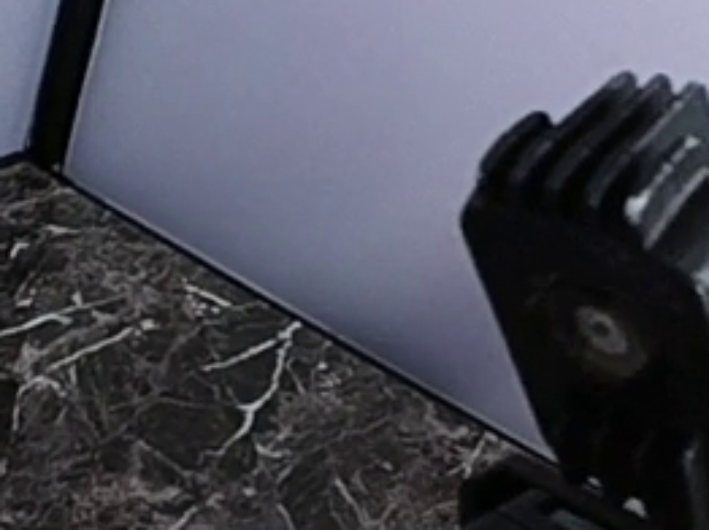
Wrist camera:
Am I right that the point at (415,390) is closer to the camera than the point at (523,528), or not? no
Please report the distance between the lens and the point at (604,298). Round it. That's 10 cm.
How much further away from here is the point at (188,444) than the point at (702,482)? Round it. The point at (188,444) sits 48 cm further back.
